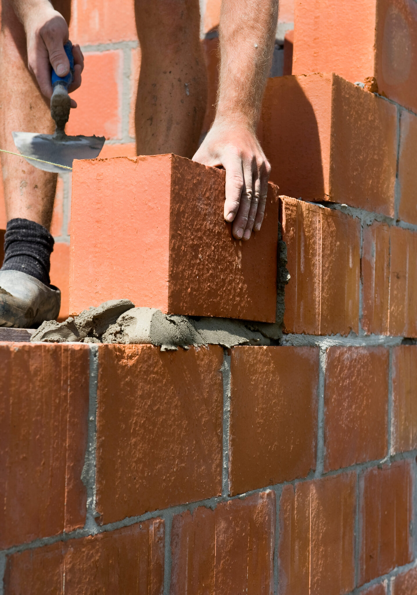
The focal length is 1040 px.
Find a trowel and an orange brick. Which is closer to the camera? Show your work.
Trowel: at (59, 141), depth ≈ 177.1 cm
Orange brick: at (166, 240), depth ≈ 140.4 cm
Depths: 140.4 < 177.1
Closer to the camera: orange brick
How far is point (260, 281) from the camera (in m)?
1.612
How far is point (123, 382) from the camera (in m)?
1.331
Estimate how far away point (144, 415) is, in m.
1.356
